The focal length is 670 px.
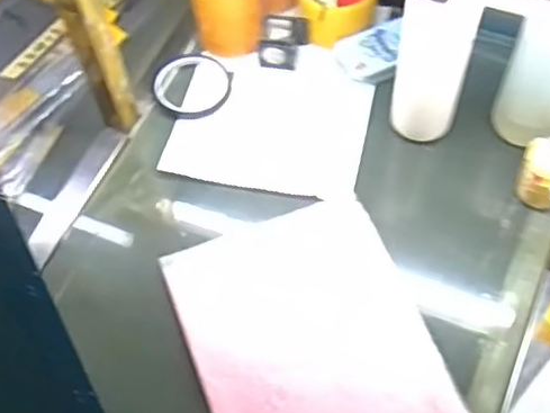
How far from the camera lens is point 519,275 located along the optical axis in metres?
0.661

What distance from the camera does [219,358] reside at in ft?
2.031

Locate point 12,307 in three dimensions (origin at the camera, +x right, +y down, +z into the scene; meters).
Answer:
(-0.193, 0.075, 0.486)

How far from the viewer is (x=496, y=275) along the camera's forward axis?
664 millimetres

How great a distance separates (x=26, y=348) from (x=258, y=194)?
0.323 metres

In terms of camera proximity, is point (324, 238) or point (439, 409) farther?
point (324, 238)

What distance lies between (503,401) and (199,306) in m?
0.299

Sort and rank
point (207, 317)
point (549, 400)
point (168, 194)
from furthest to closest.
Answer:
1. point (168, 194)
2. point (207, 317)
3. point (549, 400)

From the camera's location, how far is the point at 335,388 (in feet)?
1.964

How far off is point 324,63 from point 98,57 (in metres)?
0.268

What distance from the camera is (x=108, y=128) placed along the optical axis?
0.779 m

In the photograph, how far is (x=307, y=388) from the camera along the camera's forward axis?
60.0 centimetres

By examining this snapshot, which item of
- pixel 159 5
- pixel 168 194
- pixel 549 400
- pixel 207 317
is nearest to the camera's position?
pixel 549 400

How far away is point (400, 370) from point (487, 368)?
83mm

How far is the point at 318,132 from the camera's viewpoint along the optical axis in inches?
30.21

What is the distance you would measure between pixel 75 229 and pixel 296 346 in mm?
272

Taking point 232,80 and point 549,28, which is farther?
point 232,80

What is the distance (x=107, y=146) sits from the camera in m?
0.771

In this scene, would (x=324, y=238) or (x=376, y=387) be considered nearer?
(x=376, y=387)

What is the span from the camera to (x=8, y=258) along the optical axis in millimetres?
493

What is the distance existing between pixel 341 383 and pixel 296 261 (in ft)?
0.457

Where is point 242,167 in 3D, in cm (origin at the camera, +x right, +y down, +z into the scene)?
(-3.6, -4.1, 74.7)

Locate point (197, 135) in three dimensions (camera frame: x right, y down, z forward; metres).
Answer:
(-0.088, -0.078, 0.771)
